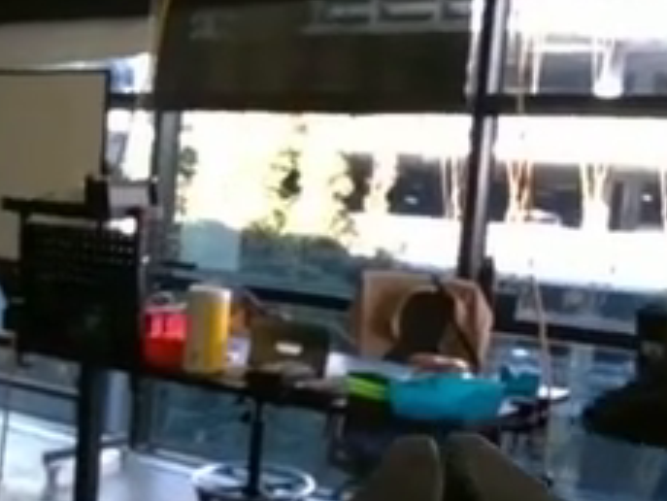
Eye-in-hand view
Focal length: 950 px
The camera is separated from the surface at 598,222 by 11.3ft.
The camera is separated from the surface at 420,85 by 12.3ft.
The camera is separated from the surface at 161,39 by 14.1ft.
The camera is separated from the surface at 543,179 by 11.6ft.
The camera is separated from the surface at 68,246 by 8.3ft.
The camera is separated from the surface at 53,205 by 8.4ft.
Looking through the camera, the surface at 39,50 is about 15.0ft away.
